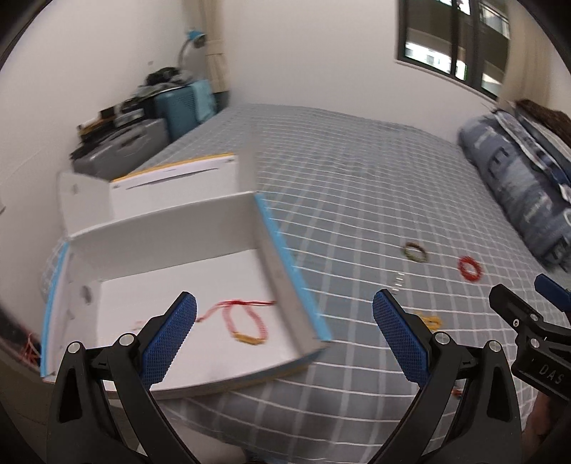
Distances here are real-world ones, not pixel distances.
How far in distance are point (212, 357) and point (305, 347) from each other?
4.99 inches

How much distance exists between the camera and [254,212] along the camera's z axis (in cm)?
33.7

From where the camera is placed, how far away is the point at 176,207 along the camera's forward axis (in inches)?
11.15

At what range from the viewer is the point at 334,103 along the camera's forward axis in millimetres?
1043

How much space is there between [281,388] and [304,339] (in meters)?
0.08

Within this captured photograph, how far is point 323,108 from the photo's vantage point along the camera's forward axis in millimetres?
1076

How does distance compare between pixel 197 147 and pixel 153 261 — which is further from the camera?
pixel 197 147

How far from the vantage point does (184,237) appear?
322mm

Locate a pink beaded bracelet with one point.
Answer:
[246, 323]

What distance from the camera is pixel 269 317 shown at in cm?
30.1

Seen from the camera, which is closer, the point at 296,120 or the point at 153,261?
the point at 153,261

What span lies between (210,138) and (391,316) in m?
0.97

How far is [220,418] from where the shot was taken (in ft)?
0.63

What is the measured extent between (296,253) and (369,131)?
34.29 inches

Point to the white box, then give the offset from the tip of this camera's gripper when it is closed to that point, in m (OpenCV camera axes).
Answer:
(178, 228), offset (-0.159, -0.044, 0.176)

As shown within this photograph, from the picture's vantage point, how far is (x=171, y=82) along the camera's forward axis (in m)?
0.82

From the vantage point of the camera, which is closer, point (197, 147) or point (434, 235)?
point (434, 235)

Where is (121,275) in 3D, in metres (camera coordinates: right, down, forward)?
(-0.298, 0.075, 0.318)

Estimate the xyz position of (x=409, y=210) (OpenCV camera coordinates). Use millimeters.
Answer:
(339, -65, 523)
